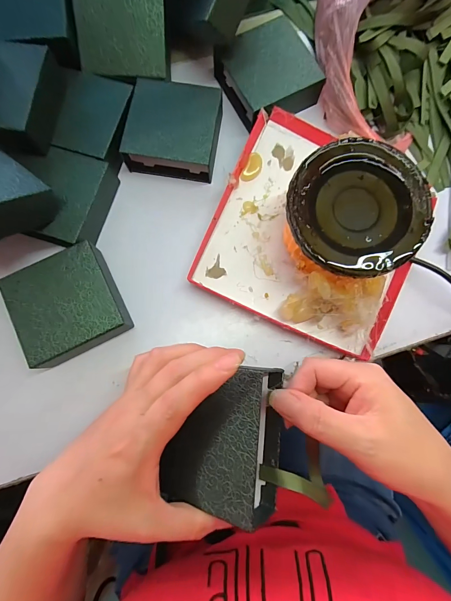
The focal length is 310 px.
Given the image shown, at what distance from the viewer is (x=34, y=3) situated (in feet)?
1.01

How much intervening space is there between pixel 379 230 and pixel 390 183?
0.143 feet

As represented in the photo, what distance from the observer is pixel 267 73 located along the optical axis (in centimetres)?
32.7

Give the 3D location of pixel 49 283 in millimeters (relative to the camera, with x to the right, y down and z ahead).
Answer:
(-164, -16, 285)

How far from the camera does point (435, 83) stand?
0.34 m

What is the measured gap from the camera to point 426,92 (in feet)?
1.14

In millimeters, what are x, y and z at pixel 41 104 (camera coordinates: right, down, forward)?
(-176, -188, 293)

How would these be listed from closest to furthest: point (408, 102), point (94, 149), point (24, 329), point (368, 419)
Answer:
point (368, 419) < point (24, 329) < point (94, 149) < point (408, 102)

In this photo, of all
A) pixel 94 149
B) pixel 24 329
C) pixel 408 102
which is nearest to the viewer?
pixel 24 329

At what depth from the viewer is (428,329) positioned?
31.7 cm

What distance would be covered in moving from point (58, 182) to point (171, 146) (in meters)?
0.12

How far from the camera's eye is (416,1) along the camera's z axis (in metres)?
0.32

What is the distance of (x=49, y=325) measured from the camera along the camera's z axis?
27.9cm

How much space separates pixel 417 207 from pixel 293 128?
0.16m

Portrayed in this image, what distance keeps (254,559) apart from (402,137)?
43.2 centimetres

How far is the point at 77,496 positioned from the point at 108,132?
320mm

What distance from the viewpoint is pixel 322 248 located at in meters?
0.25

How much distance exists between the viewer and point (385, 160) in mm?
255

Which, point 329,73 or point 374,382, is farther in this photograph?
point 329,73

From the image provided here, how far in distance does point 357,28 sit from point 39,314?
42.0cm

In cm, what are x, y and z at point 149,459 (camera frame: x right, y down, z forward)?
(-4.6, 9.6, 18.4)

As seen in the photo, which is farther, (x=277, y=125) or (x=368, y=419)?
(x=277, y=125)

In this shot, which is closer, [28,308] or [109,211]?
[28,308]
